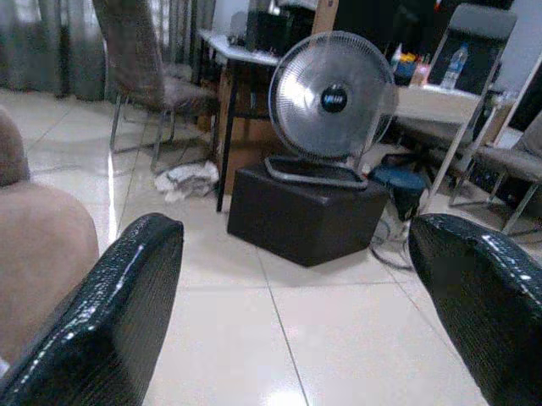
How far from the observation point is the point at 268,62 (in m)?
1.256

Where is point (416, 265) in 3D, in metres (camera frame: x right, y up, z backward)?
(0.043, -0.019, -0.102)

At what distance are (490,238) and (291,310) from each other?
3.591ft

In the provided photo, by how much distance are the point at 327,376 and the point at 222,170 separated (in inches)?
35.15

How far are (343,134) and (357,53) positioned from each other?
0.917 feet

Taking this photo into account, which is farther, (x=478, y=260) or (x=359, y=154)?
(x=359, y=154)

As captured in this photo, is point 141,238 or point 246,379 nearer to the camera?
point 141,238

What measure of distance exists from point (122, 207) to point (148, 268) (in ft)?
4.895

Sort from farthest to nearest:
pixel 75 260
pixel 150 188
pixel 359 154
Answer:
pixel 150 188 → pixel 359 154 → pixel 75 260

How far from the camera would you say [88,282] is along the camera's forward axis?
0.063m

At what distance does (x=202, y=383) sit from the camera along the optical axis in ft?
2.812

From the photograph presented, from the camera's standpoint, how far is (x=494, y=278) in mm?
67

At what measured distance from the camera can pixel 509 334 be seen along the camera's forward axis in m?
0.065

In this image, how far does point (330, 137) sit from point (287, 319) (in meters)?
0.652

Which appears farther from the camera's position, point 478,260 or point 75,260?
point 75,260

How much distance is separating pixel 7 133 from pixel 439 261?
1.017m

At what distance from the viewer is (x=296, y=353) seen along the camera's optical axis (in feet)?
3.218

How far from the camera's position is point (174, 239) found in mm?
92

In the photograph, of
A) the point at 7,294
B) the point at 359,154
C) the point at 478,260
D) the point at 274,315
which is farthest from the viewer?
the point at 359,154

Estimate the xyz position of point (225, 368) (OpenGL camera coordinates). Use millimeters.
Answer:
(-124, -441, -900)

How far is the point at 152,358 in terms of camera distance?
0.078 m

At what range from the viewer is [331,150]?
127.4 centimetres

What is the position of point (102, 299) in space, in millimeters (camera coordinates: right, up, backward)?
(-30, -18, -61)
